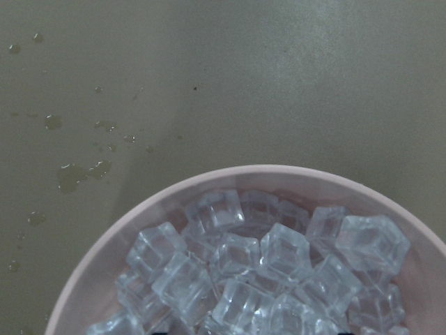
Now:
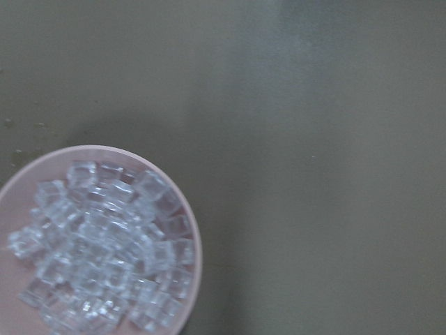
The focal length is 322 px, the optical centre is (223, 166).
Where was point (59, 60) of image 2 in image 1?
[165, 38]
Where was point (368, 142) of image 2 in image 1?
out of view
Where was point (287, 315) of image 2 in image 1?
out of view
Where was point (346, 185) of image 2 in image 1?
out of view
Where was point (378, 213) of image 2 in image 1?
out of view
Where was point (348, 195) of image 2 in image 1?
out of view
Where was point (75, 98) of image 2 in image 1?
[193, 96]
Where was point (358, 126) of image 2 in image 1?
out of view
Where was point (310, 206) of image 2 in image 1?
out of view
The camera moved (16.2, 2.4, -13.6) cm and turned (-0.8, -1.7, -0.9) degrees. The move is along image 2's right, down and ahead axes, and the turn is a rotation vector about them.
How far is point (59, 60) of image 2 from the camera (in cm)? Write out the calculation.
Same point in image 1: (165, 38)
Lens distortion: small
Without the rotation = (165, 38) rotated by (0.8, 1.7, 0.9) degrees = (177, 33)
Shift in x = 177 - 59 = 118 px
Pixels from centre = 177 - 223 = -46 px
Depth = (focal length * move right - pixels from centre * move ahead) / shift = (322 * 16.2 - (-46) * (-13.6)) / 118 = (5216.4 - 625.6) / 118 = 4590.8 / 118 = 38.9 cm
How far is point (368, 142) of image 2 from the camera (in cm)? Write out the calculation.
Same point in image 1: out of view, so can't triangulate
Estimated depth: about 35.9 cm
